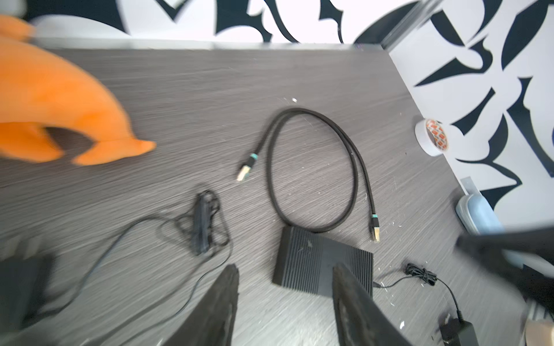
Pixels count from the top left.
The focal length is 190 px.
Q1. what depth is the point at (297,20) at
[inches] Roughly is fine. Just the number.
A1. 15

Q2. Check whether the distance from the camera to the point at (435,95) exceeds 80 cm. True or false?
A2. False.

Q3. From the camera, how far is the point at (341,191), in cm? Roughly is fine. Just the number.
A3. 34

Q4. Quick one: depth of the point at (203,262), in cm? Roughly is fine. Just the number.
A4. 22

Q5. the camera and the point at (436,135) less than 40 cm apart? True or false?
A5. False.

